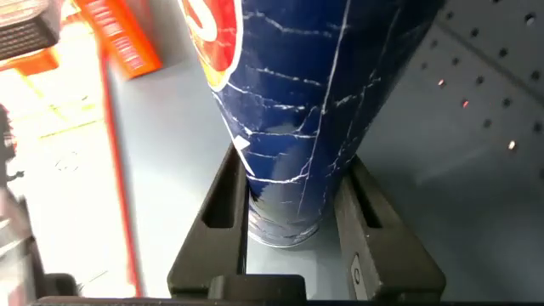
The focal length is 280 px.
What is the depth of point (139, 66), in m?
0.314
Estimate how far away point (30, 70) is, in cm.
59.2
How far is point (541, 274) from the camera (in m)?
0.177
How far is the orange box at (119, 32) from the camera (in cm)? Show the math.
Actual span: about 4.1 cm
Opposite edges: (102, 44), (136, 22)
Span in the image = sqrt((136 - 102)^2 + (44 - 22)^2) = 40 px
Depth = focal length * actual span / span in the image = 280 * 4.1 / 40 = 28.7 cm
